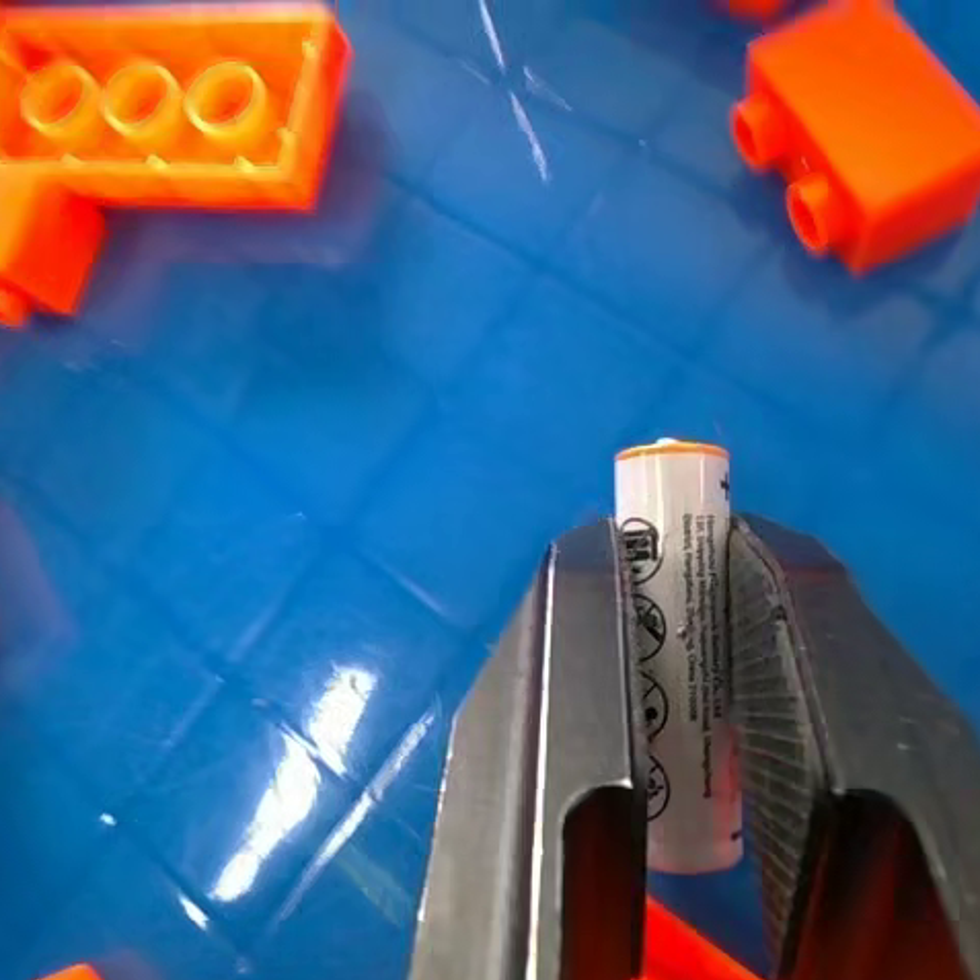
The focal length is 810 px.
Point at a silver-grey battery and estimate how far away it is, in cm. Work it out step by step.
Pixel: (676, 615)
Endpoints: (669, 438), (686, 871)
Size in pixels = sqrt((686 - 669)**2 + (871 - 438)**2) = 433 px
Physical size ~ 5.0 cm
Depth = focal length * physical size / size in pixels = 810 * 5.0 / 433 = 9.4 cm
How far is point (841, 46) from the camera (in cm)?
11.6
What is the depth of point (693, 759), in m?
0.090
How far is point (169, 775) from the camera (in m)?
0.122
